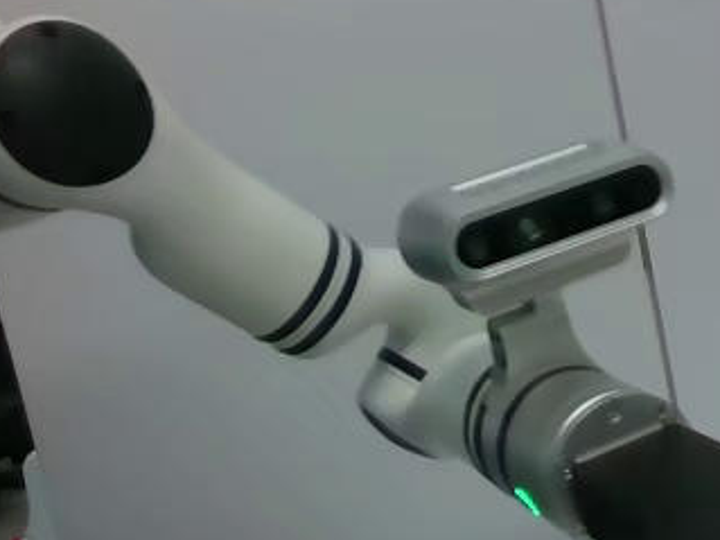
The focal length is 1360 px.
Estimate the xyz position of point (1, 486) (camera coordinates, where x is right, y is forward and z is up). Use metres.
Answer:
(-1.342, 5.341, -0.823)

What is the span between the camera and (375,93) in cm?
87.4

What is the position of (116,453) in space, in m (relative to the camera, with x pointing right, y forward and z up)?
(-0.158, 0.917, -0.120)

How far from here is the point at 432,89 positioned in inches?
34.28

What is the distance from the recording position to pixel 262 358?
2.947 ft

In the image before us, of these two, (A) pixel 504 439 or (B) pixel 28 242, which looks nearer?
(A) pixel 504 439

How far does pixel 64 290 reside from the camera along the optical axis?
0.903 metres

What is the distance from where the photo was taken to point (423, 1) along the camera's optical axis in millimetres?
863

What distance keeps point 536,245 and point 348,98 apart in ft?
1.278

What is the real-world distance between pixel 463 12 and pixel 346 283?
32.1cm

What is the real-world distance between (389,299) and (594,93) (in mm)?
312

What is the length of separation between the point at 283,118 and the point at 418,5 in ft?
0.364

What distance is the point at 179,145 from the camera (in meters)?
0.555

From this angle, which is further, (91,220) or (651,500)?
(91,220)

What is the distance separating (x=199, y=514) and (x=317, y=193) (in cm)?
22.8

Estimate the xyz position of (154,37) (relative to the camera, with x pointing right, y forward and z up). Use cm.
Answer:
(-12.6, 88.1, 14.4)

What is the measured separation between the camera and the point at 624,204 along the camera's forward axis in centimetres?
51.3

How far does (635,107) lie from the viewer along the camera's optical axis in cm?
86.4

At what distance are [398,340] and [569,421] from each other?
13.9 centimetres

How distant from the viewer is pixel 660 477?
1.519 feet
